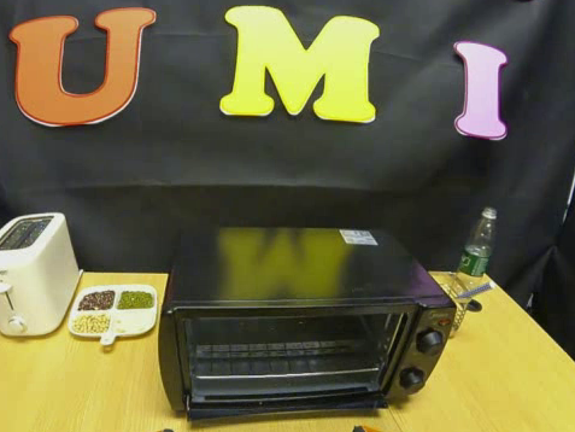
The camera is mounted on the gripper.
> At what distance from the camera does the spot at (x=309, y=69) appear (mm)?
761 mm.
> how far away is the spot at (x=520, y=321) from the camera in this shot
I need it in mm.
623 mm.
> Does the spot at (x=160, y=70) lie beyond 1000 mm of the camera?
No.
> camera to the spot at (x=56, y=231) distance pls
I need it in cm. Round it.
56 cm.
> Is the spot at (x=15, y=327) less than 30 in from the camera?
Yes.
